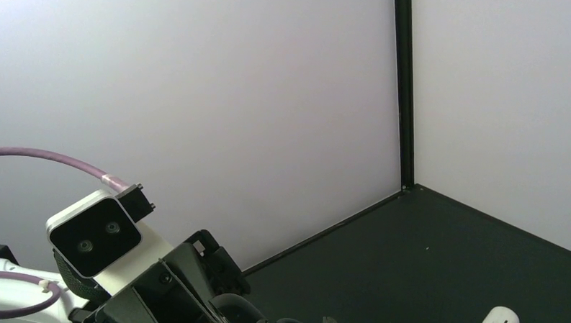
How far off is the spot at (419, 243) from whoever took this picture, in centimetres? 71.4 centimetres
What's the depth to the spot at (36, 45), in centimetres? 49.7 centimetres
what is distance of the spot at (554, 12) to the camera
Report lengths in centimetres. 51.9 centimetres
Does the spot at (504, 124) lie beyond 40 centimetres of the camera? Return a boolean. True
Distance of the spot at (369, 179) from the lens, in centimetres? 92.1 centimetres
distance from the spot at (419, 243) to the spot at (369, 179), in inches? 10.1 inches
